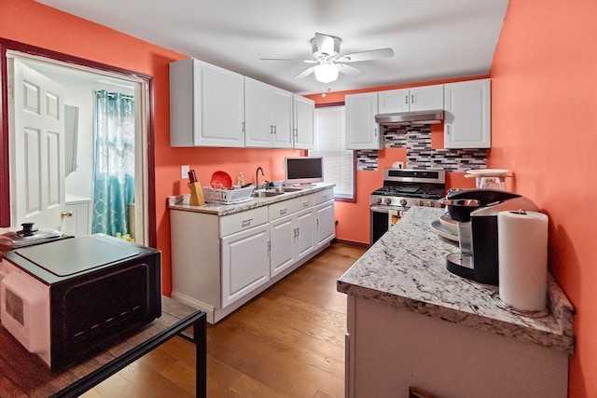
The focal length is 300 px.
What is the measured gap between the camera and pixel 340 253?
13.5 feet

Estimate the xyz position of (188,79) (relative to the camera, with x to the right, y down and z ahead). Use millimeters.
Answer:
(-890, -969, 2473)

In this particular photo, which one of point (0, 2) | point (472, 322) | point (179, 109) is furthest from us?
point (179, 109)

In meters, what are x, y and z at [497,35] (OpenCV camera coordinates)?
(1.54, -1.26, 2.36)

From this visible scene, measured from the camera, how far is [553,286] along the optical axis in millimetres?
758

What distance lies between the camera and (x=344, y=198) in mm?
4465

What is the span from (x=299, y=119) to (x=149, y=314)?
328cm

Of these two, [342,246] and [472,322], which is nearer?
[472,322]

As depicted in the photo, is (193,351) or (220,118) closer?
(193,351)

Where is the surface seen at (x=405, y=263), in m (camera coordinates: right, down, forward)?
(0.38, 0.23, 1.09)

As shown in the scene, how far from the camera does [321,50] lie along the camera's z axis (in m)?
2.34

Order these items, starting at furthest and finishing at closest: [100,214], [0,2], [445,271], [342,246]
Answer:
[342,246] > [100,214] > [0,2] > [445,271]

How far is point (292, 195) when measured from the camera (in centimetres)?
327

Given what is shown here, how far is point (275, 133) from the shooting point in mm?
3473

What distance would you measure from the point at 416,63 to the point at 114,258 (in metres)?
3.16

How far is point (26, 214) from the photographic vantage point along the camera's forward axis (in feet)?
6.27

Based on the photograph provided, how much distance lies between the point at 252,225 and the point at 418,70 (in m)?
2.43

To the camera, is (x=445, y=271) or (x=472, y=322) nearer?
(x=472, y=322)

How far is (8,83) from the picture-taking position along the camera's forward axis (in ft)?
5.72

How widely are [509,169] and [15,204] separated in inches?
118

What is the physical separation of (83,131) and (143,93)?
1702mm

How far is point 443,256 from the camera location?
1151mm

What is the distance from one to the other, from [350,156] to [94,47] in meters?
3.18
